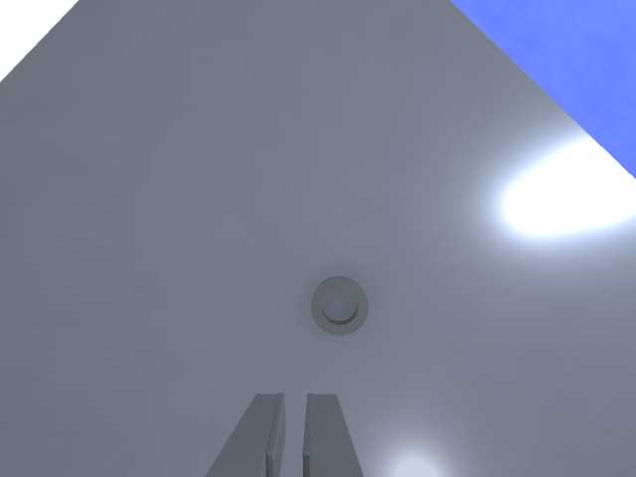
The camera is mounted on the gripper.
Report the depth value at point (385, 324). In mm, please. 395 mm
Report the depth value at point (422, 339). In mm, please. 394 mm
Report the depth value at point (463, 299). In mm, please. 392 mm
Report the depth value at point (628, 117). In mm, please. 695 mm
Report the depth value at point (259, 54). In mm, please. 401 mm
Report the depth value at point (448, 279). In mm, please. 393 mm
